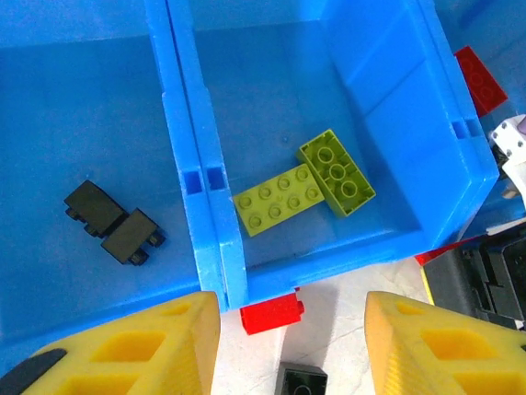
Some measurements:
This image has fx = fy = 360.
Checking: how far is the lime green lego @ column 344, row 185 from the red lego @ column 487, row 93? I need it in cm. 17.5 cm
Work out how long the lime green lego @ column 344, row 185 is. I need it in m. 0.065 m
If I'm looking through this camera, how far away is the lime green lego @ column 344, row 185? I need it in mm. 287 mm
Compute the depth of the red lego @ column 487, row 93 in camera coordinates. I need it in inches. 13.3 in
